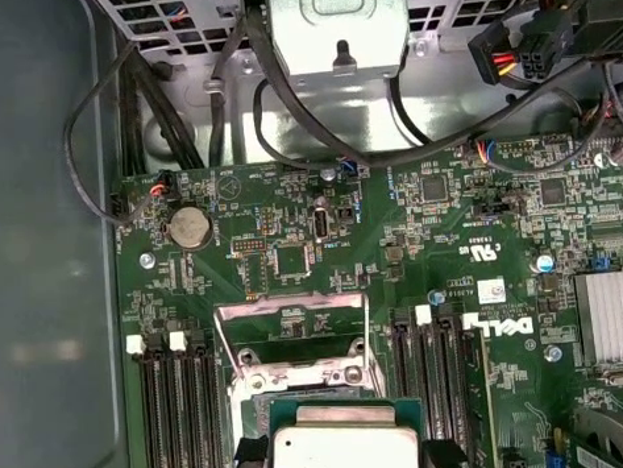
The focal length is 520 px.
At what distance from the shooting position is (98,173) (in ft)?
0.84

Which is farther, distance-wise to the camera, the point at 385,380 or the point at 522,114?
the point at 522,114

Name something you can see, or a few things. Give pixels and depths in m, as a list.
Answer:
- cpu cover [290,330]: 0.256 m

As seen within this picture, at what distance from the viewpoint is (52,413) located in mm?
194

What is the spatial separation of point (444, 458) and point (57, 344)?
15.3 centimetres

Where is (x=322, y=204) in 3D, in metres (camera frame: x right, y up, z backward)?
(0.005, 0.014, -0.250)

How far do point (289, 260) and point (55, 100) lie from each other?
0.413 feet

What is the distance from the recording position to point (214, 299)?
25.8 cm

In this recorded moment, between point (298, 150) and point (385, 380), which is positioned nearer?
point (385, 380)

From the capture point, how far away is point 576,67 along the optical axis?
0.24 meters

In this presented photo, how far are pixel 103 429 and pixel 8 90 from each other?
0.15 metres

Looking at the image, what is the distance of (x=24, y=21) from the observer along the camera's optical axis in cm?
20.2

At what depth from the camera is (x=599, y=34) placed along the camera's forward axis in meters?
0.20

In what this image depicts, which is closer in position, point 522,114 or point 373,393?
point 373,393

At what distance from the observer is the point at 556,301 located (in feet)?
0.82

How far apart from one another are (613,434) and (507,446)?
6.1 centimetres

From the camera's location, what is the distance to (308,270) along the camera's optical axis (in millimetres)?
258

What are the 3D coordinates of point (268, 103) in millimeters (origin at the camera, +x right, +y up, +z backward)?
(-23, 70, -282)
